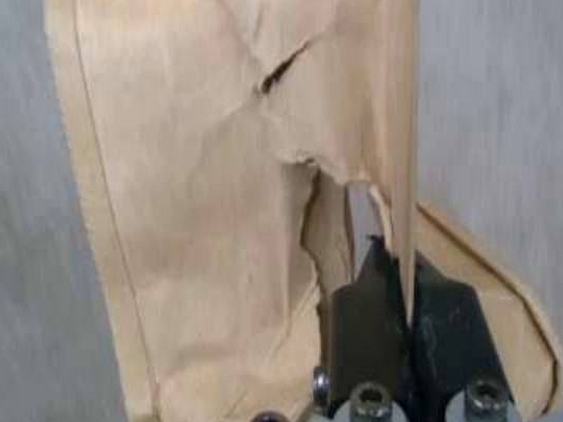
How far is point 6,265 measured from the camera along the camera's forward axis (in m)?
0.353

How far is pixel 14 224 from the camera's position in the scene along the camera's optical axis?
368 millimetres

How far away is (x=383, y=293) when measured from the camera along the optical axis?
126 mm

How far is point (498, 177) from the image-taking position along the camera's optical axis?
462mm

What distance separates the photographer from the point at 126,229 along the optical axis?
167 millimetres

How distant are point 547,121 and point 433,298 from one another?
437 mm

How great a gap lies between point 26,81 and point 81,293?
0.503 feet

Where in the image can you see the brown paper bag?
(231, 138)

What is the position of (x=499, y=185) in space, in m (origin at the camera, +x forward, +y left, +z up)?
(0.458, -0.205, 0.018)

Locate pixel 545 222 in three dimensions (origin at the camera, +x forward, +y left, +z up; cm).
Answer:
(44.9, -24.8, -0.7)

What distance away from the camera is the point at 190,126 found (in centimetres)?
16.6

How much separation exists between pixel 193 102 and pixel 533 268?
362mm

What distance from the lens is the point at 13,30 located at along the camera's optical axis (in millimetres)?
452

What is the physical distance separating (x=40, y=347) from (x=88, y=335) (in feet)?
0.089

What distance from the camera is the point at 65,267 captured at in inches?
14.09
